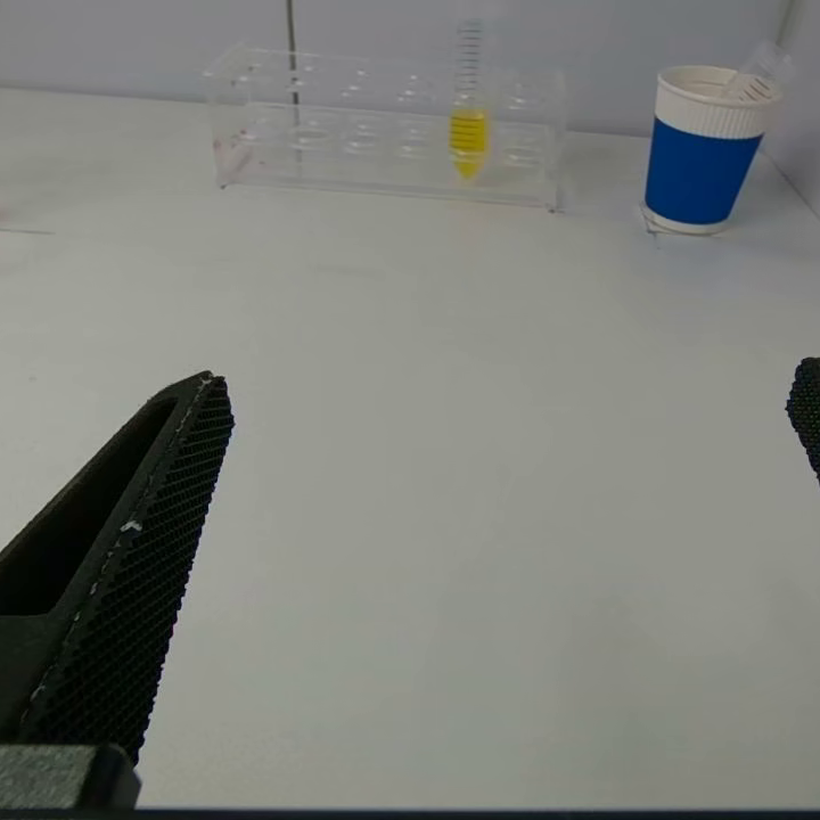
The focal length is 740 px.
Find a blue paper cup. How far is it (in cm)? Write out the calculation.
Pixel: (707, 126)
Opposite edges: (702, 234), (722, 68)
Size in pixels = sqrt((722 - 702)^2 + (234 - 68)^2) = 167 px
Real size: about 11.1 cm
Distance from the camera = focal length * real size / size in pixels = 740 * 11.1 / 167 = 49.2 cm
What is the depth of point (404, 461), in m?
0.309
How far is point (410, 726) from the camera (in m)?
0.219
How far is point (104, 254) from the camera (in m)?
0.429
